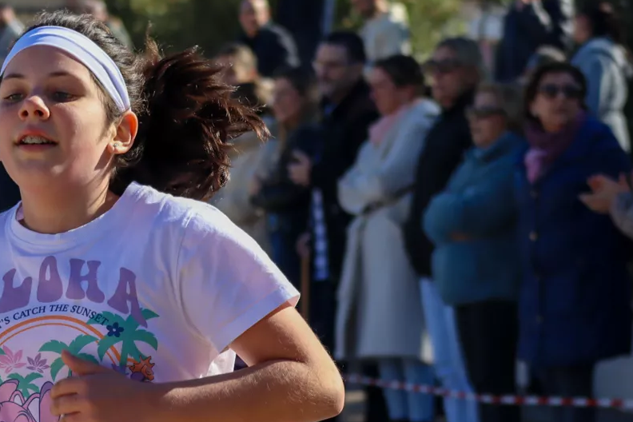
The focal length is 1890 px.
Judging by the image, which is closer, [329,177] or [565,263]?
[565,263]

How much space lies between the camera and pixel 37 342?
344cm

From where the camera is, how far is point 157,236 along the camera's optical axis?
3.46 metres

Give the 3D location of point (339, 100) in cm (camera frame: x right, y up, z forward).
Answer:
(13, 62, 1063)

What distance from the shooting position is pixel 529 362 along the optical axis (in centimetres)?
859

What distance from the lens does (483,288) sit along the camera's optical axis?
354 inches

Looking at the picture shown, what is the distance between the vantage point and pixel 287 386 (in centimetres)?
331

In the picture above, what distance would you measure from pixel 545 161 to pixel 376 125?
1.58 metres

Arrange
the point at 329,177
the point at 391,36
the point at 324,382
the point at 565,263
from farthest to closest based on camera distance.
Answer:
the point at 391,36
the point at 329,177
the point at 565,263
the point at 324,382

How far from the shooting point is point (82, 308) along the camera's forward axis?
11.2ft

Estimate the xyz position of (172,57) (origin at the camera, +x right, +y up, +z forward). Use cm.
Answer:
(-30, 32, 390)

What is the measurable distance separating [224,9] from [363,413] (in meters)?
18.9

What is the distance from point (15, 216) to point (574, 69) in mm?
5291

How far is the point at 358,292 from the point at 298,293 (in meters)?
6.82

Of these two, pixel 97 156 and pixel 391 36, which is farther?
pixel 391 36

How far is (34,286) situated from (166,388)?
0.38 meters

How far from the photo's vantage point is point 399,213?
9.94 meters

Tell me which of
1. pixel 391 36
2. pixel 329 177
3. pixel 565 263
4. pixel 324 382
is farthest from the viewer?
pixel 391 36

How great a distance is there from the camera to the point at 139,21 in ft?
115

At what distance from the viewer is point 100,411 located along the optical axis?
3212 mm

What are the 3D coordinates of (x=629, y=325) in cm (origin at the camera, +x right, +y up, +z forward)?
(141, -52, 851)

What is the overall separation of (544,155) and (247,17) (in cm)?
614

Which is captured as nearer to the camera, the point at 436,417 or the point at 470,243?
the point at 470,243
